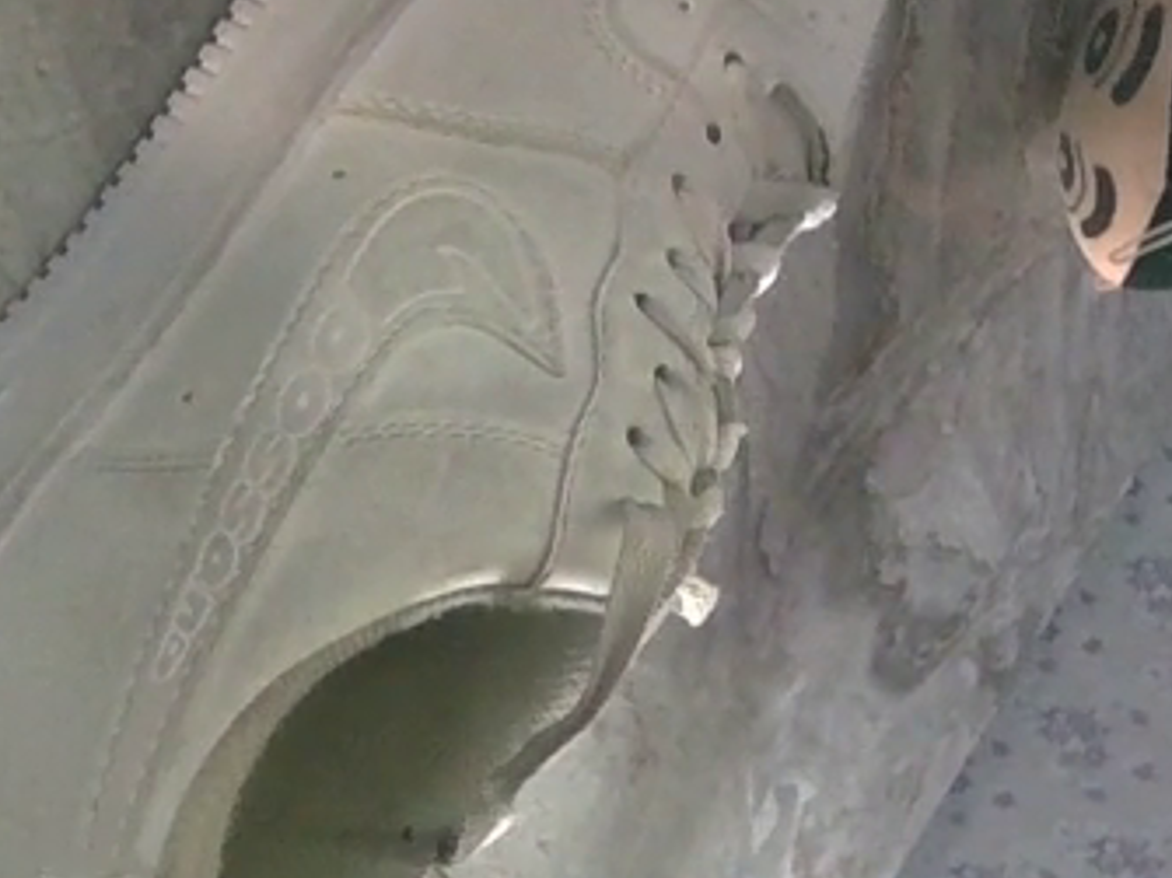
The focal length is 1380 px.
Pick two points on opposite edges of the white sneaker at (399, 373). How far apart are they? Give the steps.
True span ~ 11.6 cm
Edge pixels: (135, 160), (685, 604)
Span in the image = sqrt((685 - 135)**2 + (604 - 160)**2) = 707 px
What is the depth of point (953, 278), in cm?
51.0
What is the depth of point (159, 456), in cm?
19.5
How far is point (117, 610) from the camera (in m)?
0.187
